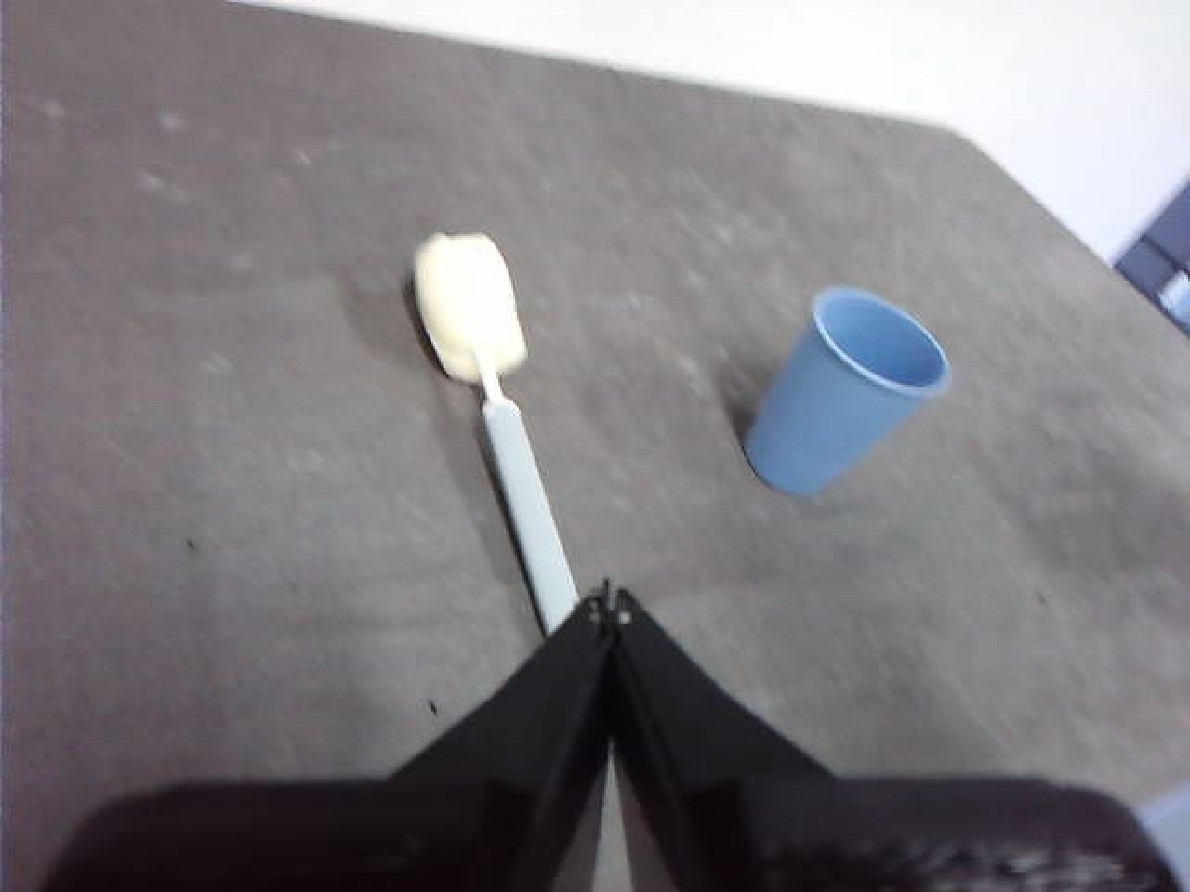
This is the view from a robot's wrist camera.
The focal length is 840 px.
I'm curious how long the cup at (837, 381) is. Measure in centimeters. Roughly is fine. Roughly 12 cm at its longest.
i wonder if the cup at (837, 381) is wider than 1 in yes
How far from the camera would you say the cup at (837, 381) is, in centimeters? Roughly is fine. 44 cm or so.
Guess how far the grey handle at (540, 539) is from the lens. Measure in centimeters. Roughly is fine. Roughly 40 cm.
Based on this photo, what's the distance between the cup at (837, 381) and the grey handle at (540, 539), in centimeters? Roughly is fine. About 18 cm.
